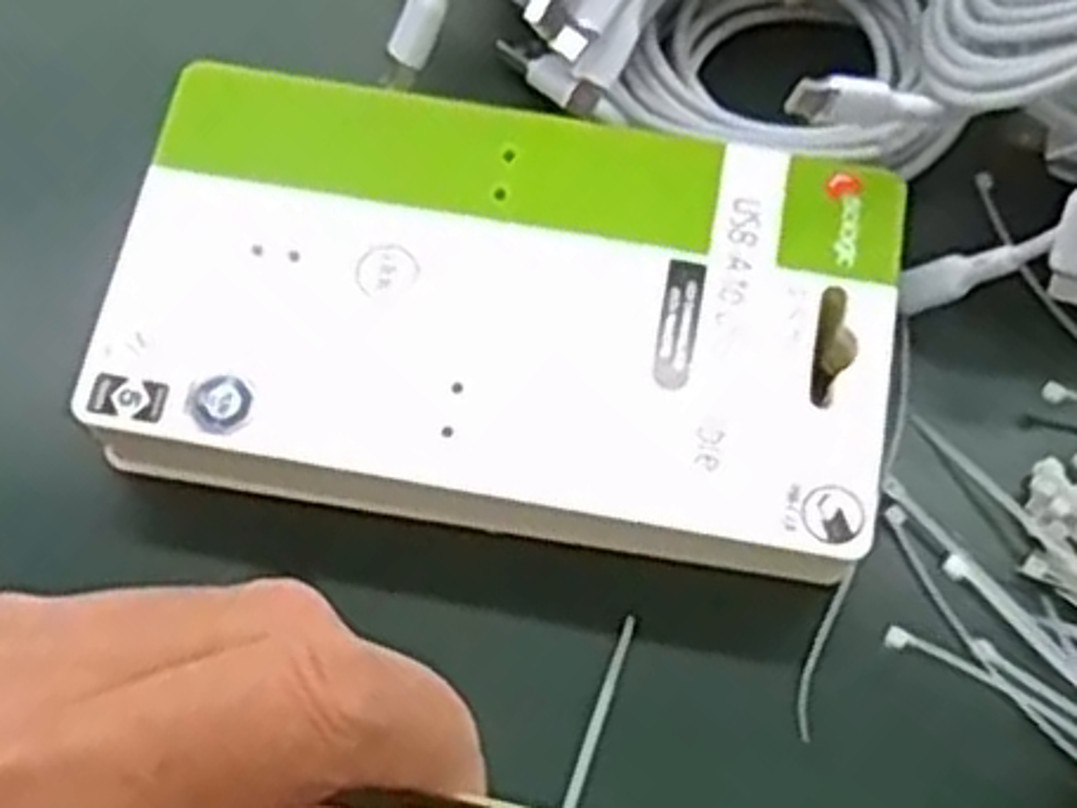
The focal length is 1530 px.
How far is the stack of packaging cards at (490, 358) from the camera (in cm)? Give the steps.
Edges: (111, 270), (890, 394)
True size ≈ 18.7 cm
Apparent size = sqrt((890 - 111)^2 + (394 - 270)^2) = 789 px
Depth = focal length * true size / apparent size = 1530 * 18.7 / 789 = 36.3 cm
